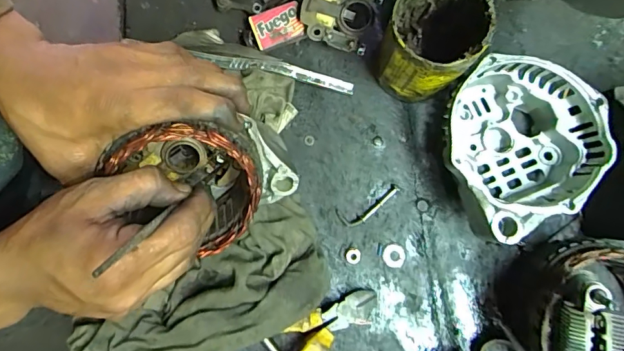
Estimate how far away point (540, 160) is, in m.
0.330
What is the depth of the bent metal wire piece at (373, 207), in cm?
40.0
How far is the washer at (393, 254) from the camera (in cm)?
39.1
